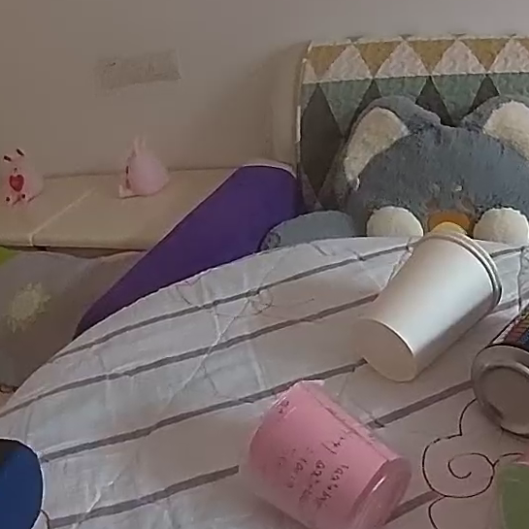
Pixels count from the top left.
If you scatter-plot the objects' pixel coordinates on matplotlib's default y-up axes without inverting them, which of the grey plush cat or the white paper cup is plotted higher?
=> The white paper cup.
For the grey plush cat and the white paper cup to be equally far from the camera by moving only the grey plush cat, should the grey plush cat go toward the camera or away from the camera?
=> Toward the camera.
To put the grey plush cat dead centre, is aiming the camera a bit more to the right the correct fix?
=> Yes.
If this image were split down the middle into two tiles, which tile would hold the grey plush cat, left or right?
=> Right.
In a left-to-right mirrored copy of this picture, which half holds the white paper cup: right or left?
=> Left.
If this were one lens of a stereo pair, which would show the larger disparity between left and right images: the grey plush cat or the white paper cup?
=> The white paper cup.
